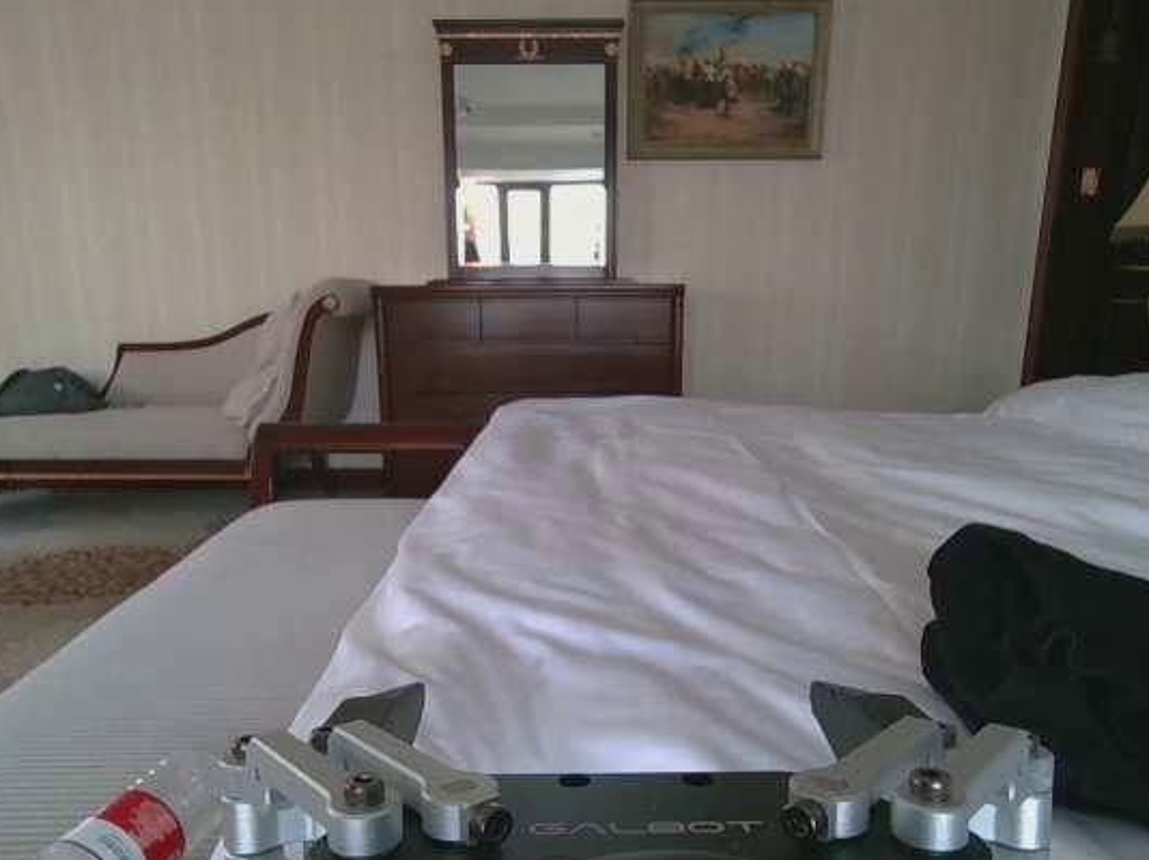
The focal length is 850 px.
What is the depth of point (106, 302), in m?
3.581
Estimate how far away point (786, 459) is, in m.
1.172
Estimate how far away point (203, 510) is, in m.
3.393
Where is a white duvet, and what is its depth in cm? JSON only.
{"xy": [625, 590], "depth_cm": 67.8}
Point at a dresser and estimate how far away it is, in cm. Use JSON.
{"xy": [467, 349], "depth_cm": 319.9}
